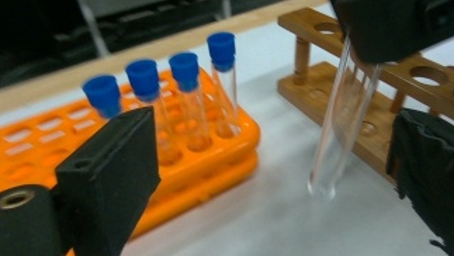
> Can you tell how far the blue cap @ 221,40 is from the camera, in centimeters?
17 centimeters
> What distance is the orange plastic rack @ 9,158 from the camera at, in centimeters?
21 centimeters
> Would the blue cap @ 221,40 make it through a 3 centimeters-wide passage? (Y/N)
Y
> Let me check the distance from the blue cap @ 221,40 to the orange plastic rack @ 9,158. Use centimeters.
17 centimeters
